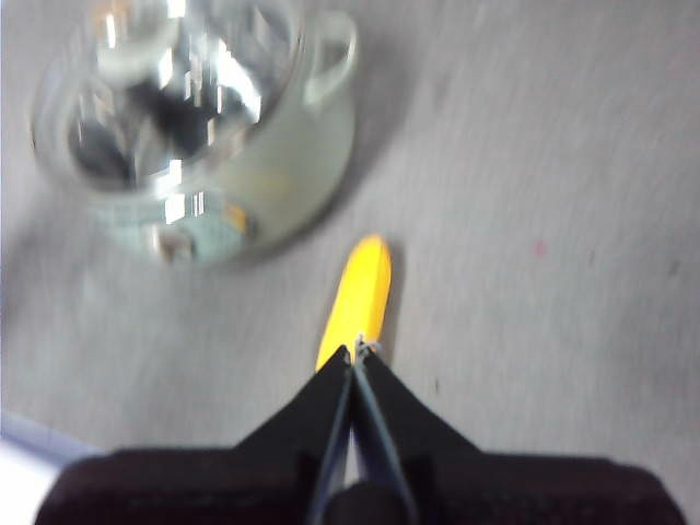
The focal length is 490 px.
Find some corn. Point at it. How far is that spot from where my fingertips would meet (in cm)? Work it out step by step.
Where the fingertips would meet: pixel (358, 356), depth ≈ 13.4 cm
Corn: pixel (359, 296), depth ≈ 36.8 cm
Ahead = object depth - fingertip depth = 36.8 - 13.4 = 23.4 cm
Right of the fingertips ≈ 0.1 cm
Down from the fingertips ≈ 0.1 cm
Distance = sqrt(ahead^2 + right^2 + down^2) = sqrt(23.4^2 + 0.1^2 + 0.1^2) = 23.4 cm
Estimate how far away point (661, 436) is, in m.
0.306
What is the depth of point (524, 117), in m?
0.427
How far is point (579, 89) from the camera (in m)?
0.423
